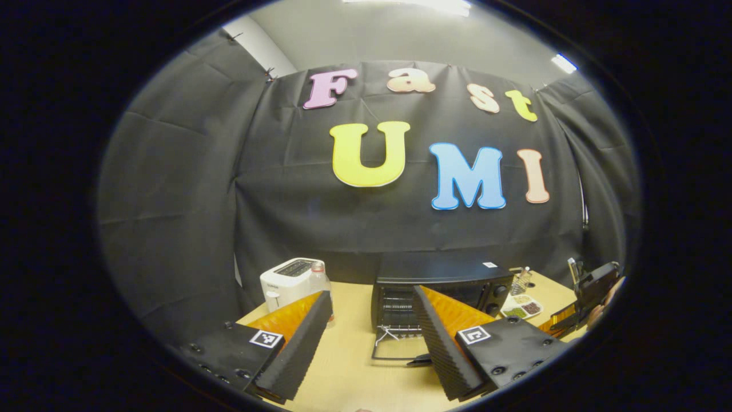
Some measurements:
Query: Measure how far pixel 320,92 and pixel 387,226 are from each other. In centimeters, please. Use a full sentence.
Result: Pixel 320,92 and pixel 387,226 sit about 89.0 centimetres from each other.
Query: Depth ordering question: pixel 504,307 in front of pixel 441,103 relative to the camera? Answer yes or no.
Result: yes
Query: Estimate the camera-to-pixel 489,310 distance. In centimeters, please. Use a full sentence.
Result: Pixel 489,310 appears at a camera distance of 32.8 centimetres.
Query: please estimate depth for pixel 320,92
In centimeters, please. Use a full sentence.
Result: Pixel 320,92 lies at roughly 80.1 centimetres from the camera.
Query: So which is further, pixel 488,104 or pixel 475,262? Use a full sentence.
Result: Of pixel 488,104 and pixel 475,262, the more distant from the viewpoint is pixel 488,104.
